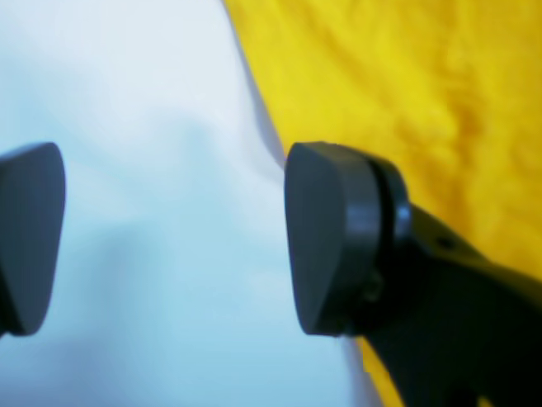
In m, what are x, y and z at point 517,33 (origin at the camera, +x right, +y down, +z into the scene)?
(0.080, -0.057, 0.165)

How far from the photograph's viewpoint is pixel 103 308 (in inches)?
8.41

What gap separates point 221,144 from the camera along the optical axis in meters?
0.19

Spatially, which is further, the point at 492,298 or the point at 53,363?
the point at 53,363

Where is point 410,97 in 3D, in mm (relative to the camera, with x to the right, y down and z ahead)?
(49, -39, 174)

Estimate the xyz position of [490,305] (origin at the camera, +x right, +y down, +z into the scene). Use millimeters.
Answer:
(31, 15, 71)

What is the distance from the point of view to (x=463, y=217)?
0.17 m

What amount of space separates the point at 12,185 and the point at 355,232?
6.5cm

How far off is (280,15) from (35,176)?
0.13 meters

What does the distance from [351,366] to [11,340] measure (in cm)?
18.3

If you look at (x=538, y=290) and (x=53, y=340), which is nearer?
(x=538, y=290)

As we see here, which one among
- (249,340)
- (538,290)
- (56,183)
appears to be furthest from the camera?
(249,340)

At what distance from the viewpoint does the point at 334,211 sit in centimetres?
8.6

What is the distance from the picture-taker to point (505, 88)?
167 mm

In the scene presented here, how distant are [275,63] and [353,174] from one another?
11.1 centimetres

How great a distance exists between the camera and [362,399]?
0.610ft

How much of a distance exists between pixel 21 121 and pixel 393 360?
21.2 centimetres

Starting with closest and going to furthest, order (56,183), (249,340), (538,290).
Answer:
(538,290) → (56,183) → (249,340)

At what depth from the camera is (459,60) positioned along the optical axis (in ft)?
0.56

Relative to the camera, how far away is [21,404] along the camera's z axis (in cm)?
23.3

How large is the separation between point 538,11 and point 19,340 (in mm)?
274

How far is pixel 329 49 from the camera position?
179 millimetres

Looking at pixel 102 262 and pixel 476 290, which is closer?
pixel 476 290
